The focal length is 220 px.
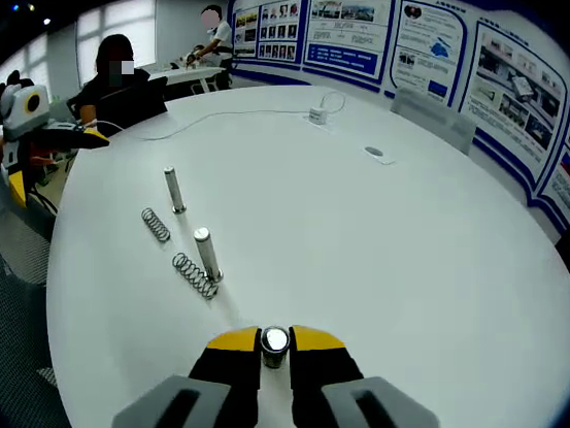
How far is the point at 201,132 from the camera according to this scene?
41.6 cm

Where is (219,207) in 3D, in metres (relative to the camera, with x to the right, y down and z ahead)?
(-0.078, -0.008, 0.248)

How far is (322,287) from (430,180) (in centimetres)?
35.5

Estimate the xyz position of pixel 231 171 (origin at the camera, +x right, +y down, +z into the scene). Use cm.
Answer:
(-7.8, -6.3, 30.8)

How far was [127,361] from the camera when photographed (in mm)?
107

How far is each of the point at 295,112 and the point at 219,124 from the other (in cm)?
22.3

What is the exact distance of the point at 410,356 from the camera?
0.135 metres

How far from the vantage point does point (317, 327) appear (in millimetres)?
156

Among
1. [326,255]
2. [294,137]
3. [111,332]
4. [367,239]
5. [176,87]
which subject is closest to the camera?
[111,332]

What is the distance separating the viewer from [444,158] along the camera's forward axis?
51.7 centimetres

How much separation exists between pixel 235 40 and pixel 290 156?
466.4cm

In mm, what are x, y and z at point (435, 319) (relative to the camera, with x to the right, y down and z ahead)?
(154, 103, 161)

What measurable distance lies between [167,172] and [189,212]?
0.190ft

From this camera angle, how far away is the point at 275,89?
2.747 ft

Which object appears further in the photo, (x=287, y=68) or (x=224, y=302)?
(x=287, y=68)

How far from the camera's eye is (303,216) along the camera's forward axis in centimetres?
25.2

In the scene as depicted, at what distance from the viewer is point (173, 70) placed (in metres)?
2.142

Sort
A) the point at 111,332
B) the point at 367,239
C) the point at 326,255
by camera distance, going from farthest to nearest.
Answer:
the point at 367,239 → the point at 326,255 → the point at 111,332

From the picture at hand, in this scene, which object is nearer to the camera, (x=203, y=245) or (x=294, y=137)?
(x=203, y=245)

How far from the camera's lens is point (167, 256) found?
19.0 cm

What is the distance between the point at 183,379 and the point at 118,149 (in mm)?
503

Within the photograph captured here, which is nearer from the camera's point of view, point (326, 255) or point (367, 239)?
point (326, 255)

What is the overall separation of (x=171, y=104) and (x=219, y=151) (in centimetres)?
47.8
